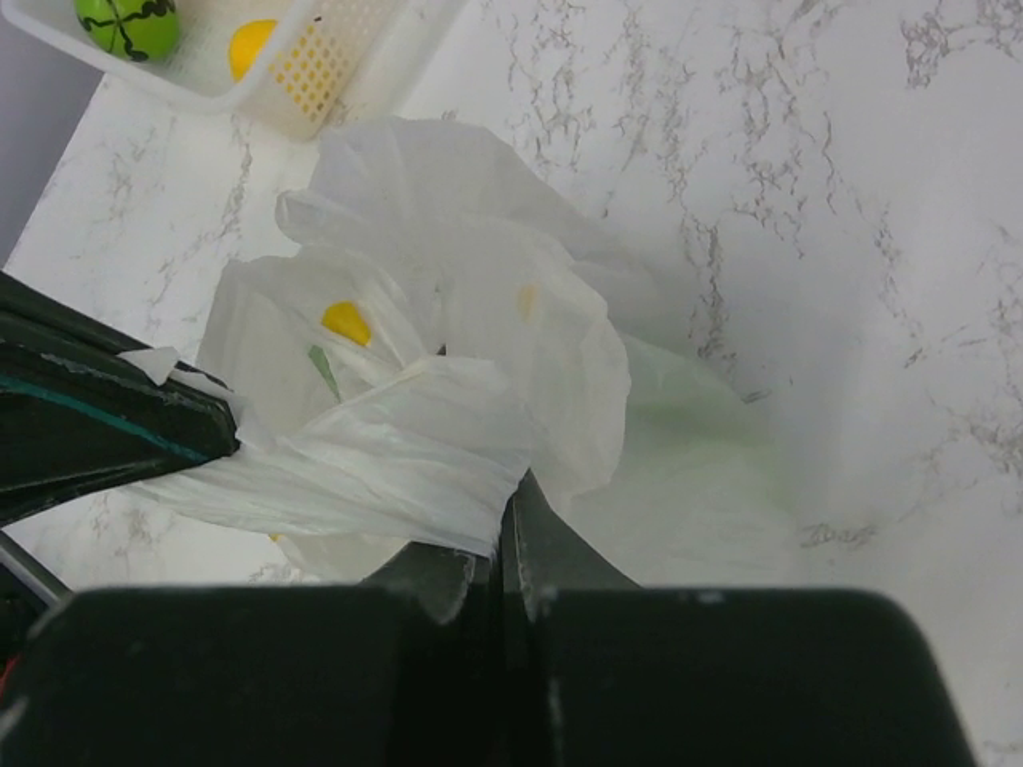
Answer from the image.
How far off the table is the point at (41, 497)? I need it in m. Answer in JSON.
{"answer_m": 0.303}
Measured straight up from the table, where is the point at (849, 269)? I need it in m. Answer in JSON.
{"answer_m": 0.000}
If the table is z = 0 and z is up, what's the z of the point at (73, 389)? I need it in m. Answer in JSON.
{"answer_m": 0.311}
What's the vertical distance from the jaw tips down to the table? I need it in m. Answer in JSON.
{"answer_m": 0.247}
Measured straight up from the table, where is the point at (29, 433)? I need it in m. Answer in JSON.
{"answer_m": 0.311}
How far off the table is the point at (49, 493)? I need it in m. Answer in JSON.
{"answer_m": 0.302}
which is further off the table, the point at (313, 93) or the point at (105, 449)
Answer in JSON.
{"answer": "point at (105, 449)"}
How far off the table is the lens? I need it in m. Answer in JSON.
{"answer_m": 0.388}
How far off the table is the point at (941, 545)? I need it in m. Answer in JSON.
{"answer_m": 0.000}
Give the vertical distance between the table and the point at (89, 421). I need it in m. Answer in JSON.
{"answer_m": 0.306}
